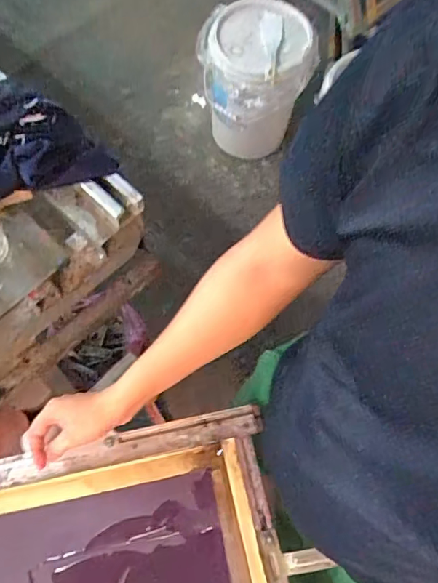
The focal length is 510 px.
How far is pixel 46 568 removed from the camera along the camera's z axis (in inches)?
23.98

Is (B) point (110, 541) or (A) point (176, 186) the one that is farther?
(A) point (176, 186)

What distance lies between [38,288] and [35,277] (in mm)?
20

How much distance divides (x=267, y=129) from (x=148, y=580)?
136.3cm

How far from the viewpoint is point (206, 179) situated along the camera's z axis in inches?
66.64

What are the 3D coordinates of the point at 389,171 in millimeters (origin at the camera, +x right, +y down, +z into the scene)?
(118, -82, 370)

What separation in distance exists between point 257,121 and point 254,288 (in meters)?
1.162

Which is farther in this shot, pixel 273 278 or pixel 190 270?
pixel 190 270

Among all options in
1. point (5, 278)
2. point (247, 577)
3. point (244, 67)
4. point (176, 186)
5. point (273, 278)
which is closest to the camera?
point (273, 278)

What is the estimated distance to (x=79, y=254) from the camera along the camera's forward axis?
2.460 feet

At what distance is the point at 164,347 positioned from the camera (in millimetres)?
537

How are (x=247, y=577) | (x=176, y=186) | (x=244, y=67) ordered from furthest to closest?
1. (x=176, y=186)
2. (x=244, y=67)
3. (x=247, y=577)

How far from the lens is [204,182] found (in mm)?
1684

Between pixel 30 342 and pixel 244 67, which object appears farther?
pixel 244 67

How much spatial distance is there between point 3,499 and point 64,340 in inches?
9.72

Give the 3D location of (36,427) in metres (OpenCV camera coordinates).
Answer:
(-0.224, 0.167, 0.597)

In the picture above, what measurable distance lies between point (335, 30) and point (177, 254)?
0.784 metres

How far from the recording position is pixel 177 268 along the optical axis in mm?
1566

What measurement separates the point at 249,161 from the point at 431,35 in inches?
57.42

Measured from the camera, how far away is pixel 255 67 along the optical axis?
1434mm

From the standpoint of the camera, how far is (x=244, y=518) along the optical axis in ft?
2.006

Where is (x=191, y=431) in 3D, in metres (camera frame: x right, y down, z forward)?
(-0.036, 0.184, 0.647)

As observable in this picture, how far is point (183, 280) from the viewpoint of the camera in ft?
5.079
